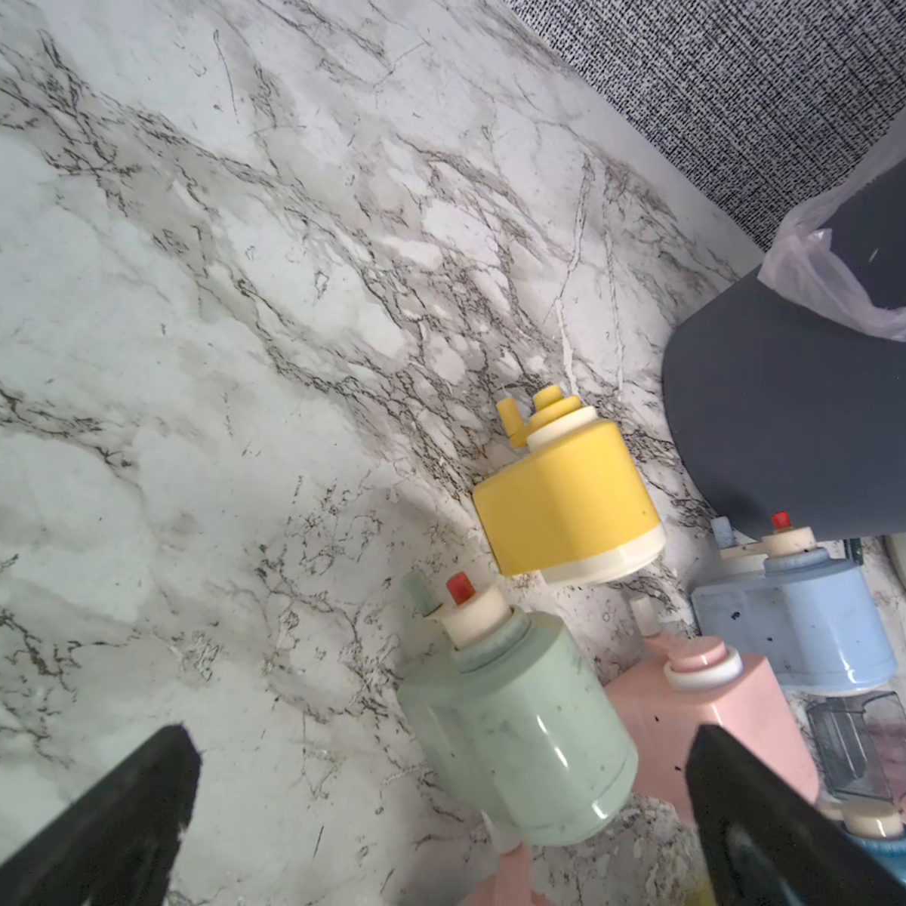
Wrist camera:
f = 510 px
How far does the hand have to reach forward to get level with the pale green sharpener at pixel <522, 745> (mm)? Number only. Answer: 43
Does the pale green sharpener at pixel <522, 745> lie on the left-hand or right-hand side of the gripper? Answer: right
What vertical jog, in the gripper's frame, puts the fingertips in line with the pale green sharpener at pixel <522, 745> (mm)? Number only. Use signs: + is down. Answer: 59
